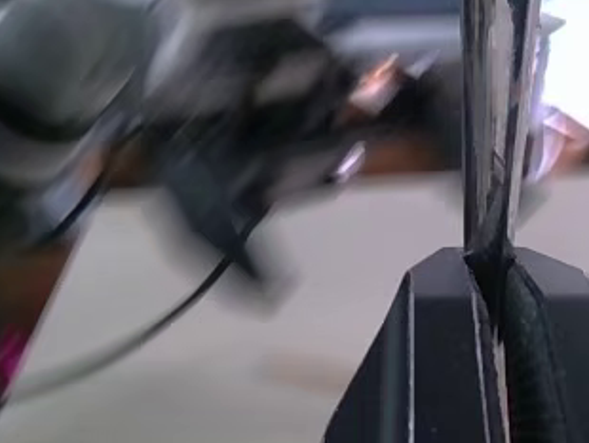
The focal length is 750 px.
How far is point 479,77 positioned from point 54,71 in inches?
9.30

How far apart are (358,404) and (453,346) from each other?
0.01 meters

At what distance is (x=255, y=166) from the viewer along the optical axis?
0.25 meters

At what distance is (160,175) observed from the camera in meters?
0.25

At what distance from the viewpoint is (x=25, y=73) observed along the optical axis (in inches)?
11.79

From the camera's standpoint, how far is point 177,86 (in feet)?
0.81

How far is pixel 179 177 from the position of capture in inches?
9.67

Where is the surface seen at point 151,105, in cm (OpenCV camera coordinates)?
(-4.5, -3.7, 24.7)

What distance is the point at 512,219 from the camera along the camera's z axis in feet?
0.28

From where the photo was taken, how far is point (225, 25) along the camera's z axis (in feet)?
0.78

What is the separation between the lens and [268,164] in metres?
0.25

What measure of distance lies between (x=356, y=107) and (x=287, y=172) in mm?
33

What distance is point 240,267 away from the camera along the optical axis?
0.24m

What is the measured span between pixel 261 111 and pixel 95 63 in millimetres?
61

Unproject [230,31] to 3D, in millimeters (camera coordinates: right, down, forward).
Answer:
(-20, -61, 244)

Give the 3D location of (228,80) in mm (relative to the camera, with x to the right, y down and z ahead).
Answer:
(-21, -46, 249)
